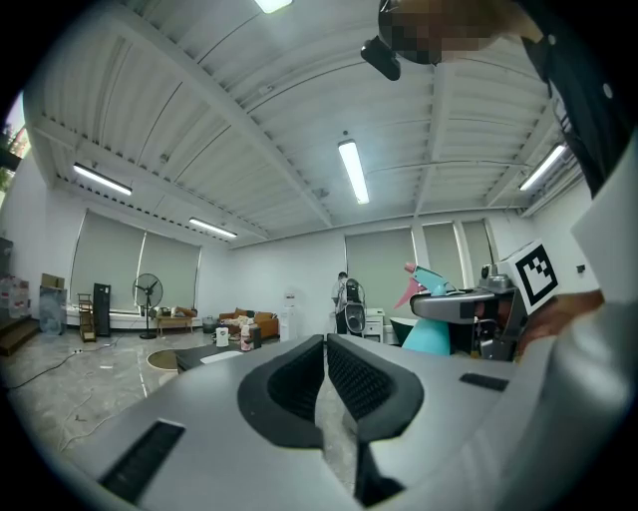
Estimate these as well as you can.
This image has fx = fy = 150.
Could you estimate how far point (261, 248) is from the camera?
14.2 feet.
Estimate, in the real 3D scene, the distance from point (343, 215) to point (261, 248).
8.5 feet.
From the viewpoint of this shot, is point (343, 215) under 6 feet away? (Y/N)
N.
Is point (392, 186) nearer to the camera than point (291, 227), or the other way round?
Point (392, 186).
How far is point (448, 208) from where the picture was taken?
8.1 feet.
